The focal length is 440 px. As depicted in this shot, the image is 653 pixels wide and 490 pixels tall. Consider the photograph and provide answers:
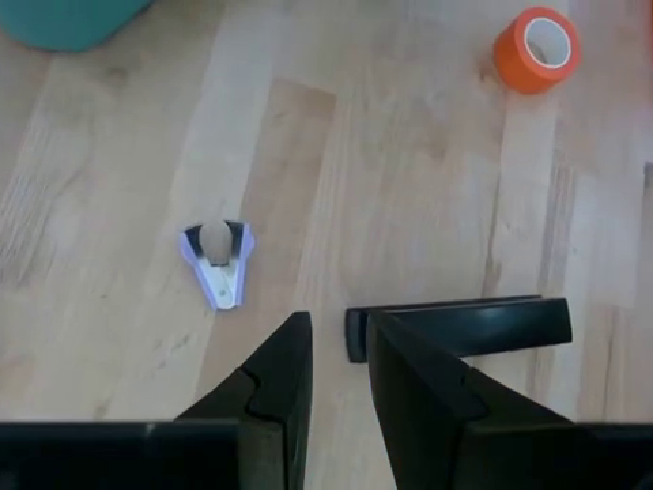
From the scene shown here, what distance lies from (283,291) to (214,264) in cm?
5.1

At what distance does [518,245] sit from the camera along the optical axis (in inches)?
13.85

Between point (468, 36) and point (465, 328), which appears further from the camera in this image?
point (468, 36)

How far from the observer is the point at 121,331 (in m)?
0.261

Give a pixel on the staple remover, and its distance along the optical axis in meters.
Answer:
[219, 259], 0.272 meters

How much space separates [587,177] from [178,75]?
0.334m

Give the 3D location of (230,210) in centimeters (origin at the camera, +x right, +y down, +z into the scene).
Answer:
(-6.4, -2.3, 29.1)

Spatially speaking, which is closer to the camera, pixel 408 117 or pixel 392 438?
pixel 392 438

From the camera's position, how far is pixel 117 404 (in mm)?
255

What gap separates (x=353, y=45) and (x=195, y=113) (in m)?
0.132

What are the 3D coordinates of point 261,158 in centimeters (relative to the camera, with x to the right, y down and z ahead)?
(-4.5, -6.0, 30.3)

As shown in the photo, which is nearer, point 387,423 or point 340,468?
point 387,423

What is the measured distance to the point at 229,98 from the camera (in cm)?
30.3

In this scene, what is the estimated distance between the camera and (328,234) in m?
0.309

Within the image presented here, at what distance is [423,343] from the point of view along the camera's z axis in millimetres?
88

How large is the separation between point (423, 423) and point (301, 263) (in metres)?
0.232

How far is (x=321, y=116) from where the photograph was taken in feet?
1.052

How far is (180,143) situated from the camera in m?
0.288
